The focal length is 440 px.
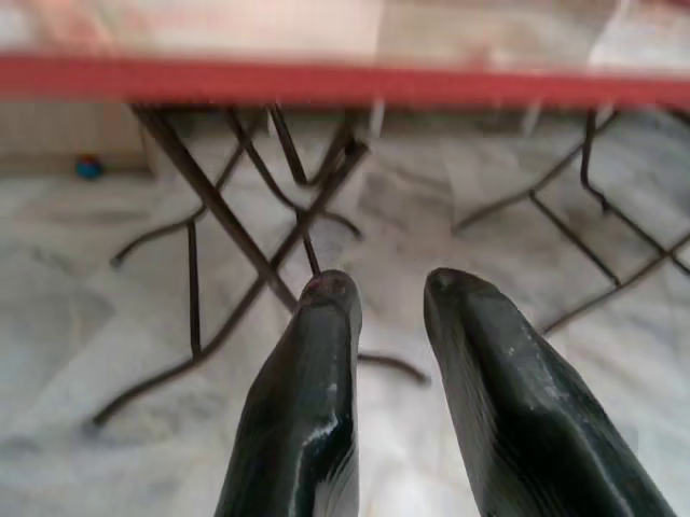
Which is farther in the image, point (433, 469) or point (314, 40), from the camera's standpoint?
point (433, 469)

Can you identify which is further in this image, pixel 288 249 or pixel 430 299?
pixel 288 249

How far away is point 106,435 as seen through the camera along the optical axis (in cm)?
80.9

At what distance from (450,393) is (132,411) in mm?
914

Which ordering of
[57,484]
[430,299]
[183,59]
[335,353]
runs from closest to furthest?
[335,353] < [430,299] < [183,59] < [57,484]

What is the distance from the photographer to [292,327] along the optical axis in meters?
0.073

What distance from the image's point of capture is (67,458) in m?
0.785

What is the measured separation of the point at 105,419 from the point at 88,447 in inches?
2.44

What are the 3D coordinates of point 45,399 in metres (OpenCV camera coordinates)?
(-0.574, 0.281, 0.836)

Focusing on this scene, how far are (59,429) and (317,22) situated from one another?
89.6cm

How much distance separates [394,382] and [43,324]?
2.514 feet

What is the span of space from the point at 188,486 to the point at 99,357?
0.330 meters

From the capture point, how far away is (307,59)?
0.612 feet

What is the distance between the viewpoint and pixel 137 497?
75.9cm

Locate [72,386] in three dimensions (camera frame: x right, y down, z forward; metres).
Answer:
(-0.534, 0.262, 0.855)

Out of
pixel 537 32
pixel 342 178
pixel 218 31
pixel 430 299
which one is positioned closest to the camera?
pixel 430 299

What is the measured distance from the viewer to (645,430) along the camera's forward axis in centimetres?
93.5

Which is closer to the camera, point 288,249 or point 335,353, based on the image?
point 335,353

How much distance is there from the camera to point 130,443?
31.72 inches

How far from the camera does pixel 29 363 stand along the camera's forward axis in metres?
0.873

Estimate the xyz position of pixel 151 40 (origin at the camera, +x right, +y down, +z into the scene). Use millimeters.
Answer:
(-82, -90, 184)

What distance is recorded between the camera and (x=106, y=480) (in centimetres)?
77.0

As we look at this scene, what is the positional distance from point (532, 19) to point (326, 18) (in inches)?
6.04
